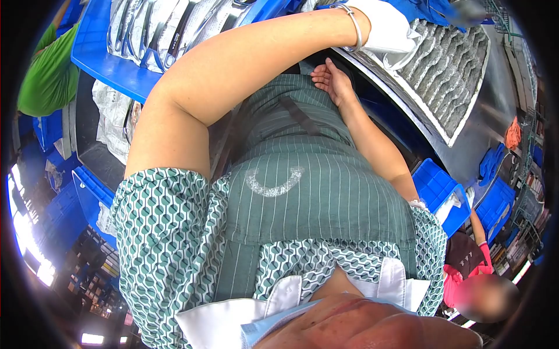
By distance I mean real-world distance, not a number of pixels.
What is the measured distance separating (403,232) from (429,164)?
560 mm

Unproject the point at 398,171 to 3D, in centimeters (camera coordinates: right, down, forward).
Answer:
(23.1, 0.7, 30.3)

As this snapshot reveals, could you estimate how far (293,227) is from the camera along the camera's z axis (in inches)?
5.96

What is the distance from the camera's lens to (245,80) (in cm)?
15.2

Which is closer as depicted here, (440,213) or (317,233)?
(317,233)

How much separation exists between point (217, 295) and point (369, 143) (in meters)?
0.358

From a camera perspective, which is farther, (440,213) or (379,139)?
(440,213)

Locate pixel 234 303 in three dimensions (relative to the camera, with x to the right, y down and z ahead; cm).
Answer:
(-3.6, 10.0, 10.2)

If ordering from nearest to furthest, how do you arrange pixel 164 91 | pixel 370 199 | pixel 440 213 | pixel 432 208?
pixel 164 91, pixel 370 199, pixel 432 208, pixel 440 213

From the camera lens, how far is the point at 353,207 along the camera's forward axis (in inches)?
7.06

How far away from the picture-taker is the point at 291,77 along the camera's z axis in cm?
44.9

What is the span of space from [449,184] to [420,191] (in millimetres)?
118

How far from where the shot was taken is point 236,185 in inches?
7.13

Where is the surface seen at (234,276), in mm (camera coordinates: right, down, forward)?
(-39, 87, 122)

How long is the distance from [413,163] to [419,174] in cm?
5.3

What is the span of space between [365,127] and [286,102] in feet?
0.604

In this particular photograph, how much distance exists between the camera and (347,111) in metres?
0.358

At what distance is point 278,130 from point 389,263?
0.989ft

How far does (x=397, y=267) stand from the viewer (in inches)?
5.00

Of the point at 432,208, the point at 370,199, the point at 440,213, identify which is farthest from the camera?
the point at 440,213

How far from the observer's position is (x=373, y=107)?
919 mm

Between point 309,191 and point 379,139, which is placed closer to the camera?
point 309,191

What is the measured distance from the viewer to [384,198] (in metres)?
0.177
